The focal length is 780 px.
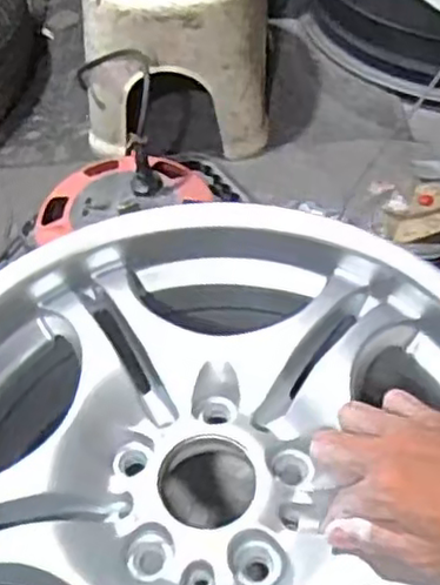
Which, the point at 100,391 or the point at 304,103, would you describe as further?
the point at 304,103

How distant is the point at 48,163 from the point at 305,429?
598 mm

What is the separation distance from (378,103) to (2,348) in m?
0.664

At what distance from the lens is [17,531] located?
0.498 metres

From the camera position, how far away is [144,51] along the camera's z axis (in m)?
0.888

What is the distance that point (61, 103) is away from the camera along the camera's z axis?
3.596ft

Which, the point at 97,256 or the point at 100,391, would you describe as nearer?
the point at 100,391

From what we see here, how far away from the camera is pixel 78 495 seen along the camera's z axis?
529mm

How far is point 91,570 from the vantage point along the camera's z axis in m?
0.490

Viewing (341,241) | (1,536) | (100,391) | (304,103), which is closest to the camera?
(1,536)

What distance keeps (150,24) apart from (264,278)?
37.3 centimetres

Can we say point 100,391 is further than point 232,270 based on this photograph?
No

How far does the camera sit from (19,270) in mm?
630

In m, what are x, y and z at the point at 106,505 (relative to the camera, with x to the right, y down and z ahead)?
(-0.078, 0.145, 0.542)

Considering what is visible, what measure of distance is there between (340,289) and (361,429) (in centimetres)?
16.8

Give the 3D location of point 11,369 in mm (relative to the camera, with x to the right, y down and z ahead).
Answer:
(-165, 60, 616)

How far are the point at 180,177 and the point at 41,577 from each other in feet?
1.645

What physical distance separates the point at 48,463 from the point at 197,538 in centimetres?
11.0

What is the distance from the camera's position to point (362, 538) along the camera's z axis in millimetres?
459

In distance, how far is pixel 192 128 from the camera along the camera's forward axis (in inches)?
40.86

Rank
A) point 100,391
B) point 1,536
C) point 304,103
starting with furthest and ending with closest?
point 304,103, point 100,391, point 1,536

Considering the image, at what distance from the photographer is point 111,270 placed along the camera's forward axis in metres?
0.645

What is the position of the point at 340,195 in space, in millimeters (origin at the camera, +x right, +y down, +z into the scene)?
(152, -123, 973)
